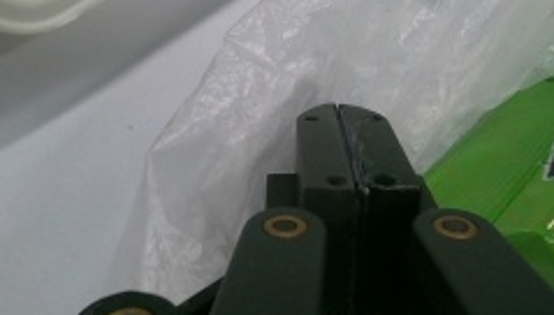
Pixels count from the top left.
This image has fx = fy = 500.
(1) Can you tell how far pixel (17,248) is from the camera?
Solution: 9.7 centimetres
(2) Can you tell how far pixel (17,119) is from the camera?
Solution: 10.5 centimetres
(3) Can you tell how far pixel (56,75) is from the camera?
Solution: 10.9 centimetres
